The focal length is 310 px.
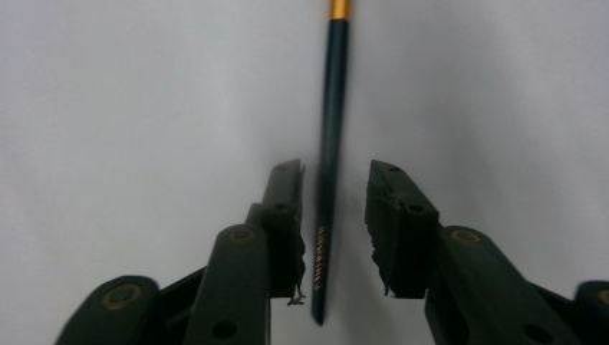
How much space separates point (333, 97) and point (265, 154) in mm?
33

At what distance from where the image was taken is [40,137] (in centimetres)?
11.5

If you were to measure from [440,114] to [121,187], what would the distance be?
0.400ft

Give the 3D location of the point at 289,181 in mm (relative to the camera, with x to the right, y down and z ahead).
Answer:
(-4, 3, 86)

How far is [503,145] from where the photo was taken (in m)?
0.116

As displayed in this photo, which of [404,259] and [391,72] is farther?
[391,72]

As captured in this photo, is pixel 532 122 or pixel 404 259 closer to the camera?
pixel 404 259

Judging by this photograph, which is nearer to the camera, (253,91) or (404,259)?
(404,259)

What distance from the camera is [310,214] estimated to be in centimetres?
11.8

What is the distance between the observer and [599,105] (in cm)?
11.4

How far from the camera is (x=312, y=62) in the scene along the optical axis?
113mm

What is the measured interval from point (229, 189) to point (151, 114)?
0.130 ft

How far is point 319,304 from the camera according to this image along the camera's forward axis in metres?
0.119

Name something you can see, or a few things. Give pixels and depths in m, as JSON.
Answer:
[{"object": "slim dark brush handle", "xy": [326, 216], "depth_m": 0.116}]

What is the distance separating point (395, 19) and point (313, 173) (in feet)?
0.206

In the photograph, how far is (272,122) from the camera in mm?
115

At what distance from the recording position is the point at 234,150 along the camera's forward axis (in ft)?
0.380

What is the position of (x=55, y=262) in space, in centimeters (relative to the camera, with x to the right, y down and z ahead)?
(-9.6, 3.5, 12.0)
